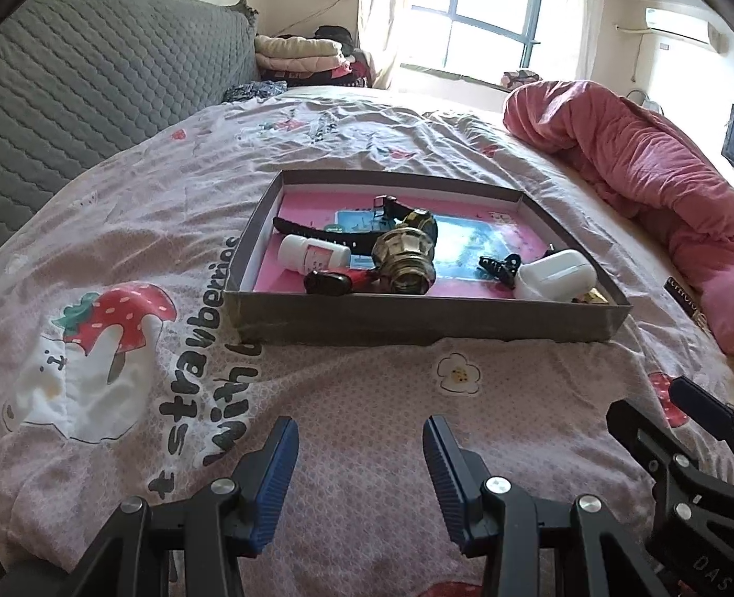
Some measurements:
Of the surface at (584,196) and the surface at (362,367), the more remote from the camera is the surface at (584,196).
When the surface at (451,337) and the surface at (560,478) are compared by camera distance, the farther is the surface at (451,337).
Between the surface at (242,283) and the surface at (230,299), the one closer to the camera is the surface at (230,299).
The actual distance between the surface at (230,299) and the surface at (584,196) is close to 75.5 cm.
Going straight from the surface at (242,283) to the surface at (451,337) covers 13.9 cm.
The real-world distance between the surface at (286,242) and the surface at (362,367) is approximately 10.3 cm.
